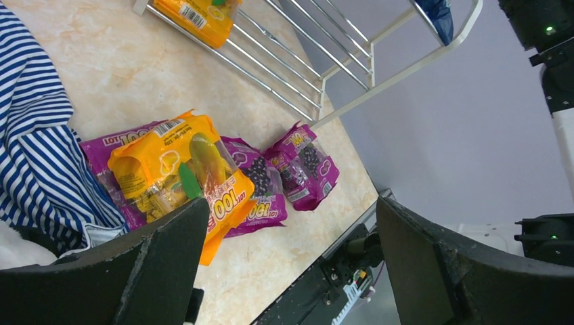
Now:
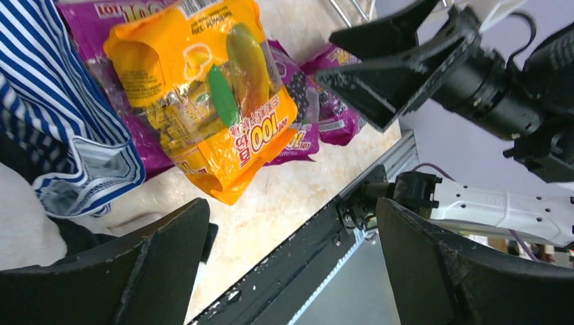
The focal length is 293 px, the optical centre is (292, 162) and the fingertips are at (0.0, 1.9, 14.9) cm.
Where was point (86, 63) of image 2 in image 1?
[96, 176]
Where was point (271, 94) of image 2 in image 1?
[227, 176]
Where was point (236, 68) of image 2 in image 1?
[197, 162]
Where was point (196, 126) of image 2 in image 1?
[172, 206]
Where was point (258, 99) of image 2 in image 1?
[217, 180]
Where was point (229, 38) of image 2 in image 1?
[191, 144]
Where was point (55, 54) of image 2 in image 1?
[76, 173]
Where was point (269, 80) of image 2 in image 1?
[228, 166]
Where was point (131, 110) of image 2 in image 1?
[126, 201]
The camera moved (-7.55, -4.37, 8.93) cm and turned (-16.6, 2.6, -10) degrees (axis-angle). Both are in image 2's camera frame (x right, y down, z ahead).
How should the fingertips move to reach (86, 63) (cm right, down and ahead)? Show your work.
Same point in image 1: (96, 176)
Lens distortion: small, but the parallax is too slight for a reliable depth
Depth ≈ 22.9 cm
Right of the camera ≈ -16.3 cm
Down from the camera ≈ -7.9 cm
Offset = (right, down, depth) - fingertips = (-16.3, -7.9, 22.9) - (0.0, 1.9, 14.9) = (-16.3, -9.8, 8.0) cm
Between the fingers? no
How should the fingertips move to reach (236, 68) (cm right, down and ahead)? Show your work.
Same point in image 1: (197, 162)
Lens distortion: small
Without the rotation = (197, 162) rotated by (16.6, -2.6, 10) degrees = (186, 55)
Shift in x = 186 - 236 = -50 px
Pixels from centre = 186 - 292 = -106 px
Depth = (focal length × move right - pixels from centre × move ahead) / shift = (293 × (-7.55) - (-106) × 8.93) / (-50) = (-2212.15 - (-946.58)) / (-50) = -1265.57 / (-50) = 25.3 cm
Right of the camera = (x - centre x) × depth / focal length = (236 - 292) × 25.3 / 293 = -4.8 cm
Down from the camera = (y - centre y) × depth / focal length = (68 - 162) × 25.3 / 293 = -8.1 cm
Offset = (right, down, depth) - fingertips = (-4.8, -8.1, 25.3) - (0.0, 1.9, 14.9) = (-4.8, -10.0, 10.4) cm
Between the fingers? no
